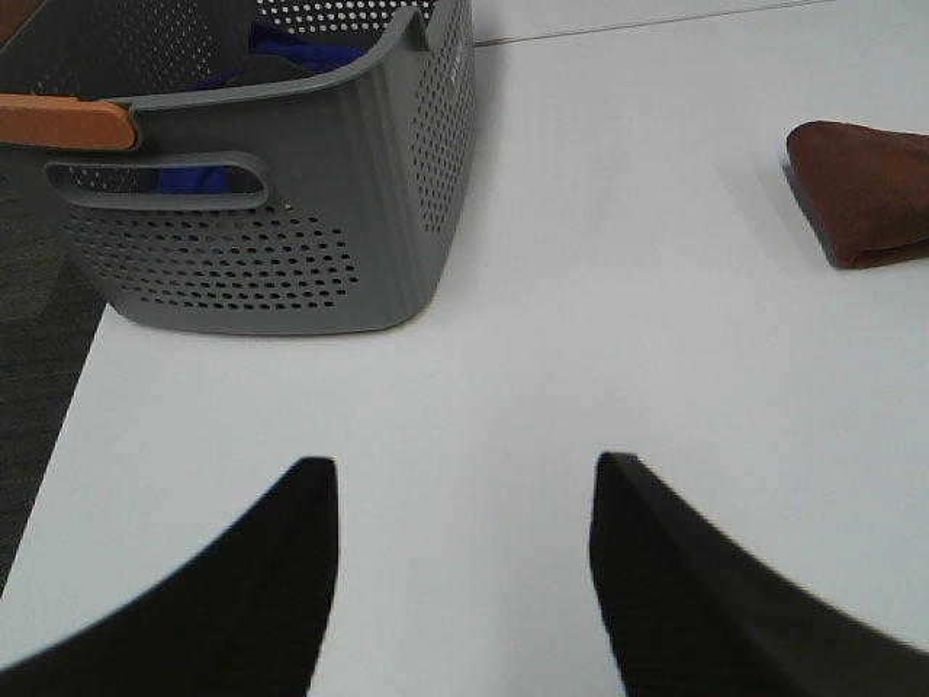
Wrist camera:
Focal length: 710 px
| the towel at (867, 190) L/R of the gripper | right |
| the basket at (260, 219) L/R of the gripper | left |
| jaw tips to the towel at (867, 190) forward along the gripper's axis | 34 centimeters |
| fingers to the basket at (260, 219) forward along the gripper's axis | 28 centimeters |
